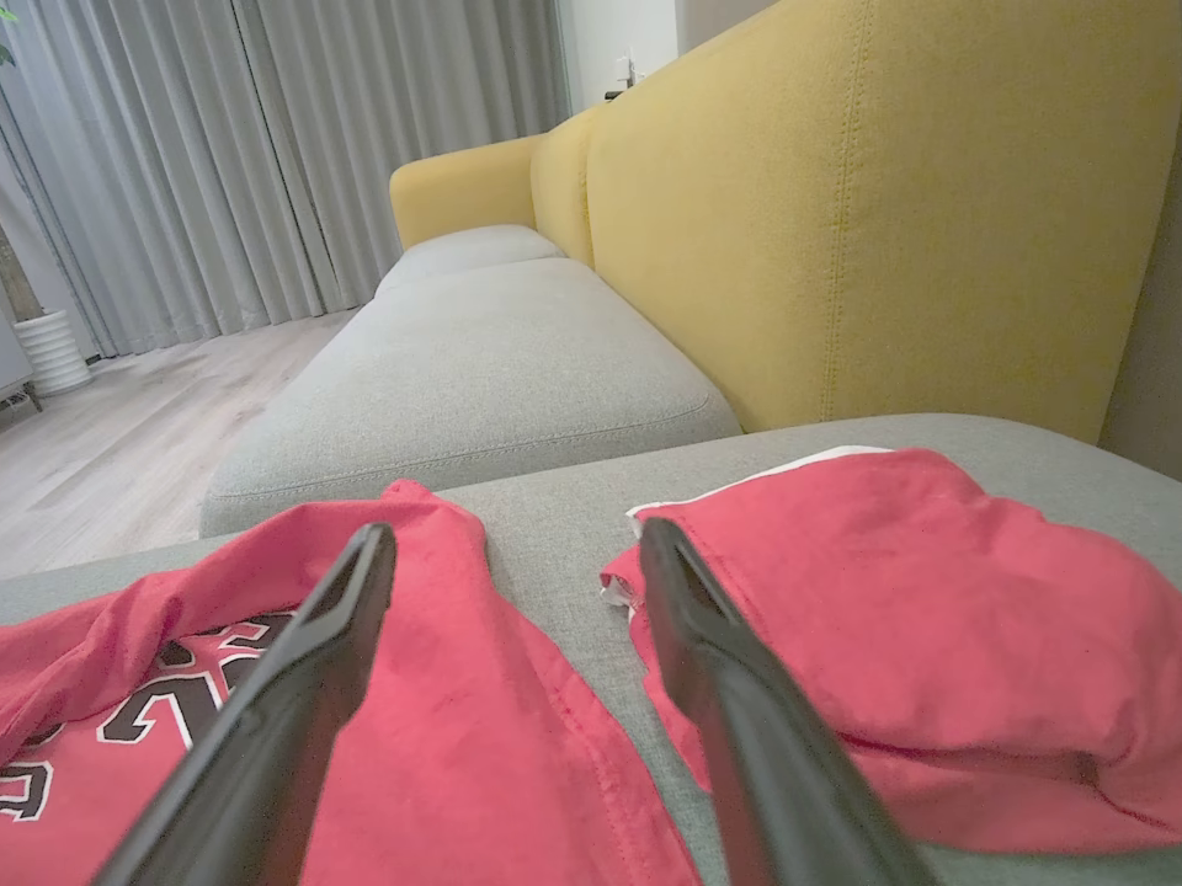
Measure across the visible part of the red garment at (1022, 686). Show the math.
True size ≈ 16.7 cm
Edge pixels: (831, 460), (1158, 846)
Size in pixels = √((1158 - 831)² + (846 - 460)²) = 506 px
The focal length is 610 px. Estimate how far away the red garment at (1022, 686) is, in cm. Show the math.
Distance from the camera = focal length × true size / size in pixels = 610 × 16.7 / 506 = 20.1 cm
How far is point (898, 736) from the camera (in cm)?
16.2
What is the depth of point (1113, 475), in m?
0.314
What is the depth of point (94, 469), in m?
1.781
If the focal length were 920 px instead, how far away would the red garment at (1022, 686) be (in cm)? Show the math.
Distance from the camera = focal length × true size / size in pixels = 920 × 16.7 / 506 = 30.4 cm
